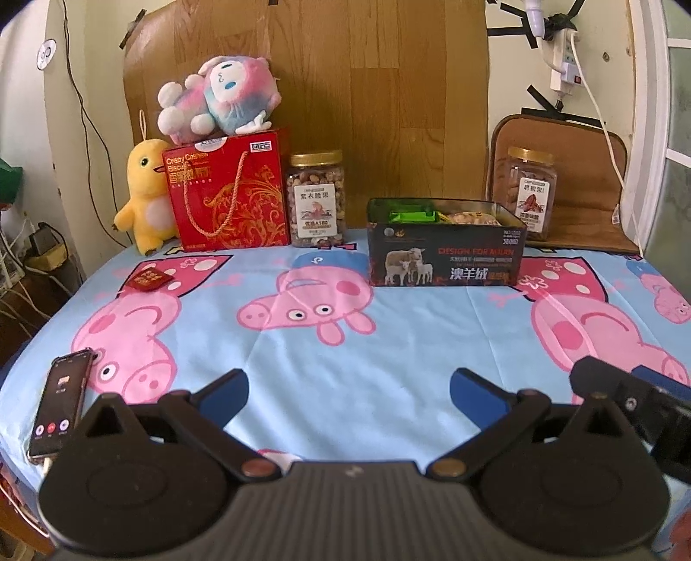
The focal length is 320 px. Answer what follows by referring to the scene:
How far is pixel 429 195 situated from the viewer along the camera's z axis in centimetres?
60.9

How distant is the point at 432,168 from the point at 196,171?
0.43 meters

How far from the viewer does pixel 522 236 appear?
35.6cm

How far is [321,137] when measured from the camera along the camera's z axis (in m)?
0.55

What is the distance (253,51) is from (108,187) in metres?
0.48

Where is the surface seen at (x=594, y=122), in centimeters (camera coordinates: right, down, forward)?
(52.3, -37.9, 47.5)

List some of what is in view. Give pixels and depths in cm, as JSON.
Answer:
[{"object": "yellow plush", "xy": [147, 203], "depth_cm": 48.4}, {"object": "nut jar", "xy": [318, 198], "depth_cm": 47.8}, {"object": "red gift box", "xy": [229, 194], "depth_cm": 47.7}, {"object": "pink plush", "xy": [220, 99], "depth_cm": 40.4}, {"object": "black open box", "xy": [445, 254], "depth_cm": 37.4}, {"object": "small red snack packet", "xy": [149, 278], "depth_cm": 43.7}]

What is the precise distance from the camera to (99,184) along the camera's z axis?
0.57 meters

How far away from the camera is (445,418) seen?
237 mm

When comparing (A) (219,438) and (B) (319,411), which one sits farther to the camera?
(B) (319,411)

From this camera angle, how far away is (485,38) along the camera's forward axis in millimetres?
419

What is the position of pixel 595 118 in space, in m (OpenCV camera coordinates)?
(0.528, -0.388, 0.470)

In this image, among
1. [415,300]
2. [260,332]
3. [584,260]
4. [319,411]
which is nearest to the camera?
[319,411]

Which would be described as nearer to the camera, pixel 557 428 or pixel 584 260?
pixel 557 428

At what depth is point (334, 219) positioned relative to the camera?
0.50m

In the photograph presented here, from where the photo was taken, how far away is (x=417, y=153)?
1.852 ft

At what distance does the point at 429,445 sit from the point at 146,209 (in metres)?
0.58

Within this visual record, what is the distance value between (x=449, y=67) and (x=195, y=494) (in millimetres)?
652
